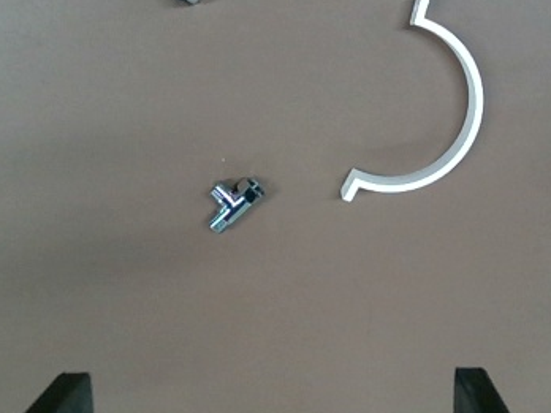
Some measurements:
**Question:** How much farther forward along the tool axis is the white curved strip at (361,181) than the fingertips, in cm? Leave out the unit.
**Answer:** 40.6

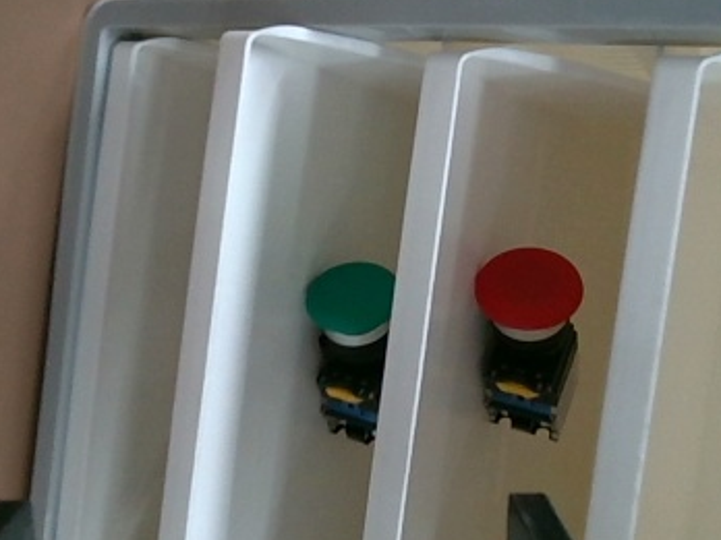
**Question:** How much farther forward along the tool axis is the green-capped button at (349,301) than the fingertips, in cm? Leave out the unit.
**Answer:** 15.3

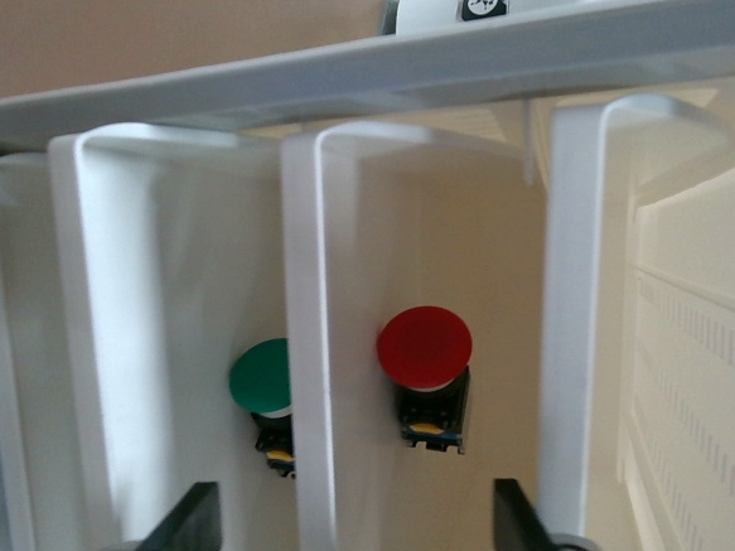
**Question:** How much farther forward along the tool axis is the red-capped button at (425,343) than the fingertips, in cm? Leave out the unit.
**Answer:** 3.6

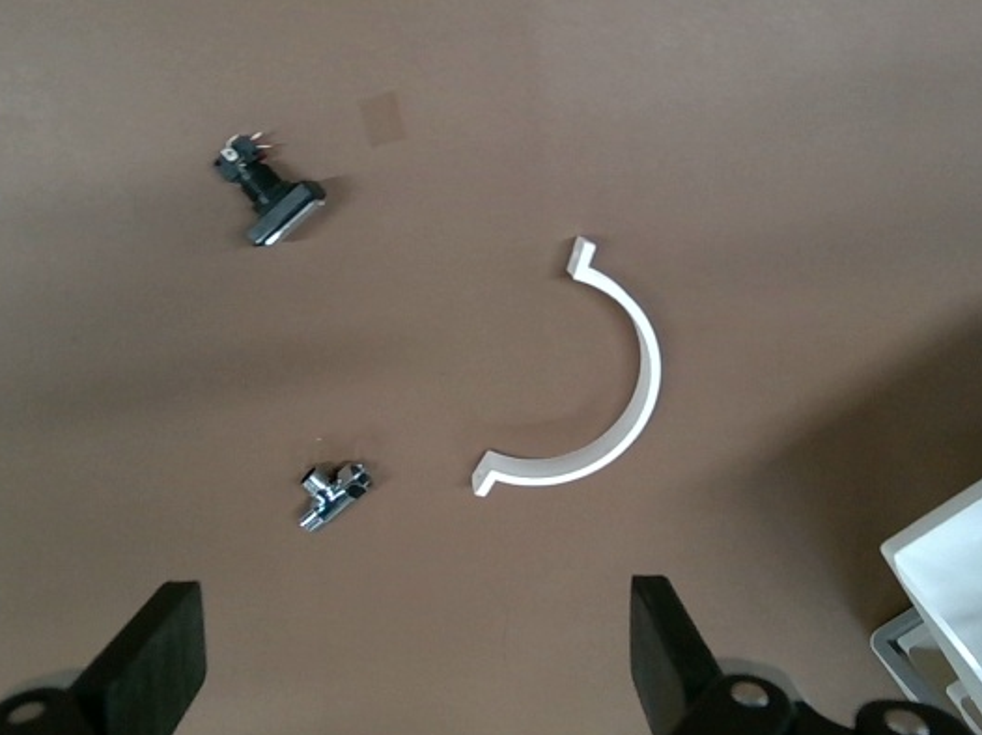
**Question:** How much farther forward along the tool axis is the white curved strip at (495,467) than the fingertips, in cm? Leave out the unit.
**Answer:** 34.8

